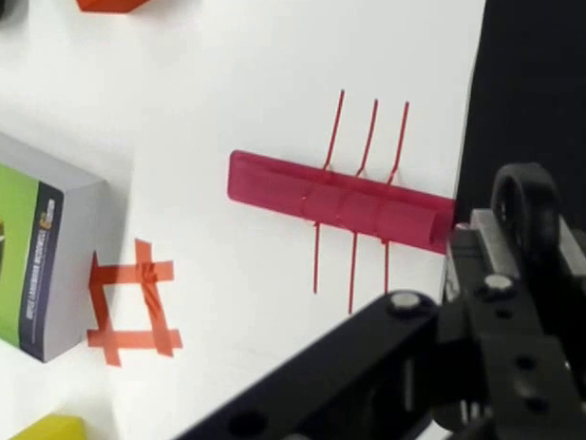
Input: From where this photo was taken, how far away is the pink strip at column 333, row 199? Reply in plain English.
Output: Along the camera's viewing axis, the pink strip at column 333, row 199 is 48.9cm out.
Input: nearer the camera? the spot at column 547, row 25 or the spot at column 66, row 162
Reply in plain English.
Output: Comparing the spot at column 547, row 25 and the spot at column 66, row 162, the smaller distance from the camera belongs to the spot at column 547, row 25.
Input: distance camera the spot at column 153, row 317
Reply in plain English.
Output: By my estimate, the spot at column 153, row 317 is 63.6cm from the camera.
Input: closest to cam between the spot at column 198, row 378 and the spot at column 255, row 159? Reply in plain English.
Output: From the camera's viewpoint, the closer of the spot at column 198, row 378 and the spot at column 255, row 159 is the spot at column 255, row 159.
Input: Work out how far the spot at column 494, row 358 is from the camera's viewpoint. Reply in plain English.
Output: From the viewpoint of this photo, the spot at column 494, row 358 is 9.6cm away.
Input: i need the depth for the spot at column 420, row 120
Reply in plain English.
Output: From where the picture was taken, the spot at column 420, row 120 is about 46.6cm away.
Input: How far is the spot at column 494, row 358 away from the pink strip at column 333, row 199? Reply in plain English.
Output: The spot at column 494, row 358 and the pink strip at column 333, row 199 are 39.5cm apart.
